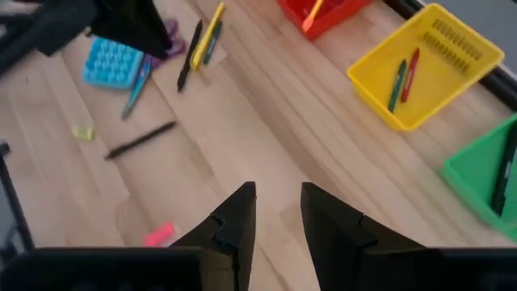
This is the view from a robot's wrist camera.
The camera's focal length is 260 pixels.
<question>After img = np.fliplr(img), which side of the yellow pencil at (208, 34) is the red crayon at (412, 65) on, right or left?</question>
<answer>left</answer>
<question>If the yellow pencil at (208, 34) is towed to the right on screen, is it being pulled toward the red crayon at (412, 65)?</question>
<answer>yes</answer>
